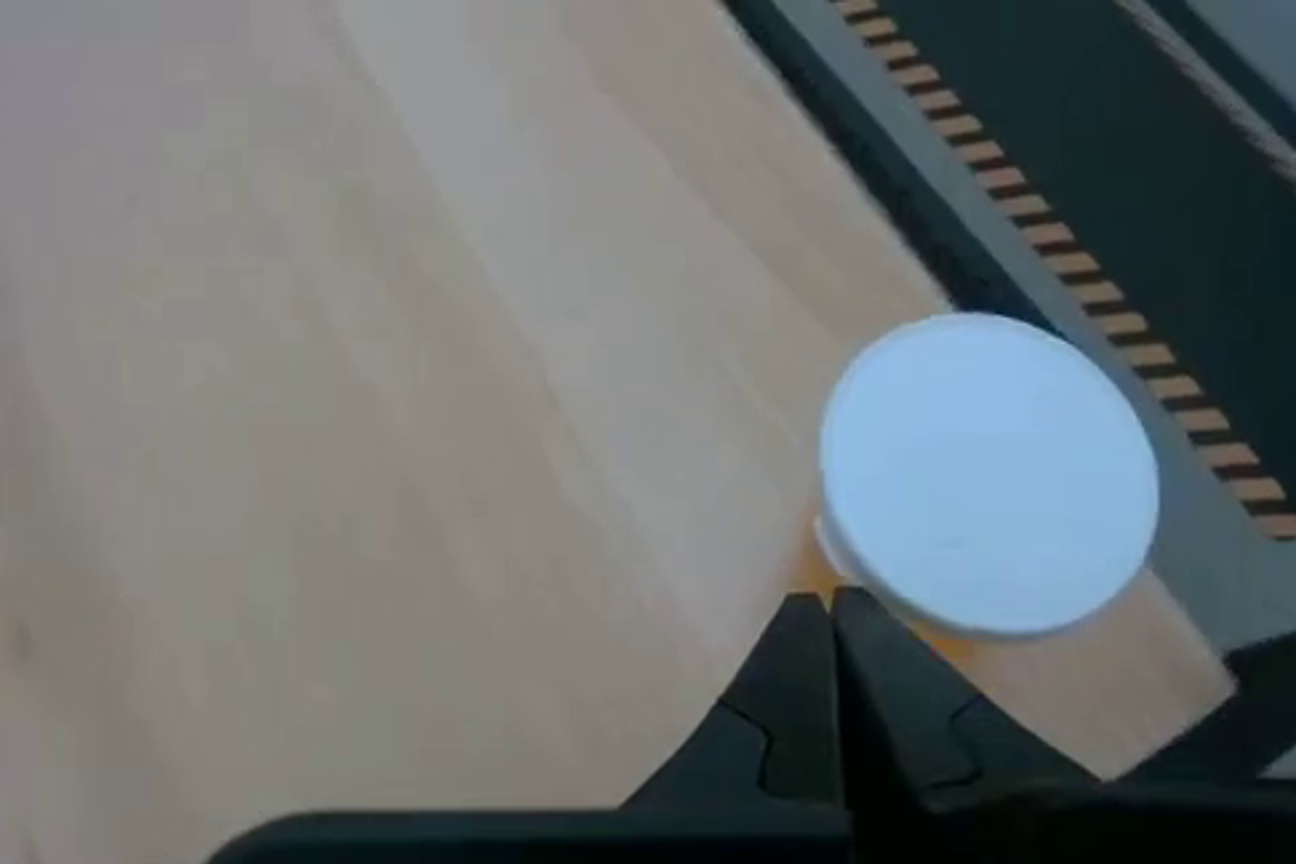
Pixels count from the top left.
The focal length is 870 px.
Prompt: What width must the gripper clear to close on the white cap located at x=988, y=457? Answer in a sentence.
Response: That'd be about 45 millimetres.

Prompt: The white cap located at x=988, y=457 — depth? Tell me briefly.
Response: About 116 millimetres from the camera.

